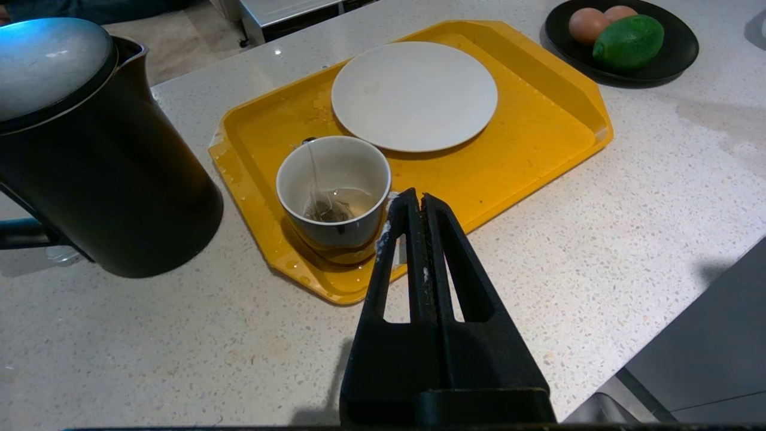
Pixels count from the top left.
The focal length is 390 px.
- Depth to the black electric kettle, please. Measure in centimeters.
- 25.9 centimetres
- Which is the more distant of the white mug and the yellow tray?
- the yellow tray
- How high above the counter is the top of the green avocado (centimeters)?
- 6.4 centimetres
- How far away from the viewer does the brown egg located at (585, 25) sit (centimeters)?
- 52.1 centimetres
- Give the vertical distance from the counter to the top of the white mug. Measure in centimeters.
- 9.5 centimetres
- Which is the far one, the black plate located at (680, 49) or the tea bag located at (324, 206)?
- the black plate
